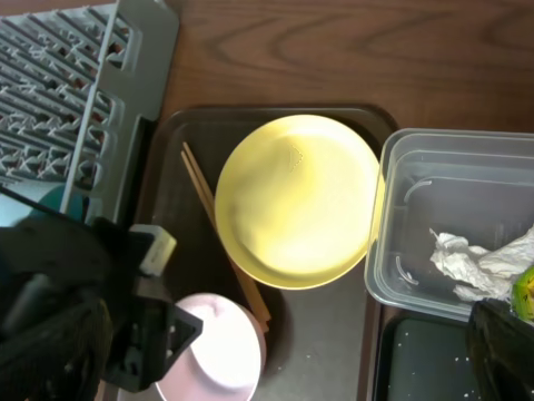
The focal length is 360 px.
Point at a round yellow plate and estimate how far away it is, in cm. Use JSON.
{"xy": [295, 193], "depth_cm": 40.0}
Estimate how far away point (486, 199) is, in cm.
33.7
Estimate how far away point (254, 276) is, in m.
0.380
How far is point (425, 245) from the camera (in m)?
0.345
